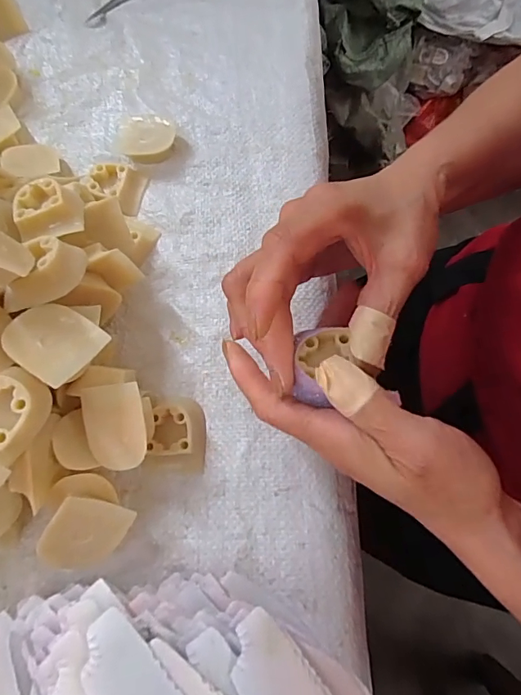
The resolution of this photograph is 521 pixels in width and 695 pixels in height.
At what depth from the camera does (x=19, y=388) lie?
22.8 centimetres

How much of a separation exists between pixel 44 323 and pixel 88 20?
0.330 meters

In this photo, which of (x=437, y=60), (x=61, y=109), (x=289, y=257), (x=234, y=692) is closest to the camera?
(x=289, y=257)

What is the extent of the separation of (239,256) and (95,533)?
0.192m

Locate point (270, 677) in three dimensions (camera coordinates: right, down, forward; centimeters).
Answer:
(0.4, 13.5, 21.1)

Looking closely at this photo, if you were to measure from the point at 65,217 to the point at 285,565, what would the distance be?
0.237 metres

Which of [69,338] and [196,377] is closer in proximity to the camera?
[69,338]

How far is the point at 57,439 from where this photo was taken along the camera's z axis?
274mm

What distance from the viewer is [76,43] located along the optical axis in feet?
1.291

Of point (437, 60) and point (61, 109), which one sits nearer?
point (61, 109)

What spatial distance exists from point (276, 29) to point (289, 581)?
42.9cm

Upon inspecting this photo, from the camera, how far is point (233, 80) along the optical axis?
1.206 feet

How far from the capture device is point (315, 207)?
0.192m

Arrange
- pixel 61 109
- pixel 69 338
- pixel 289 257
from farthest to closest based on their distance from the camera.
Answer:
pixel 61 109 → pixel 69 338 → pixel 289 257

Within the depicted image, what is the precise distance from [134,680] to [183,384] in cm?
15.3

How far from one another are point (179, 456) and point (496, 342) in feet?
0.684

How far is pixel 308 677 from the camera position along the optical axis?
21.5cm

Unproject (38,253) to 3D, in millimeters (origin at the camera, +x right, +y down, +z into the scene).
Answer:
(-126, -55, 259)

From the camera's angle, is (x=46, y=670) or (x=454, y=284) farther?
(x=454, y=284)

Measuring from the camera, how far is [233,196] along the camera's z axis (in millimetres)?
340

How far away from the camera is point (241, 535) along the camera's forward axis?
281mm

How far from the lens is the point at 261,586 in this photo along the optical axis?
0.273 m

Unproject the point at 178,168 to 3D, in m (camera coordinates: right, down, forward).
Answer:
(-0.065, -0.143, 0.350)
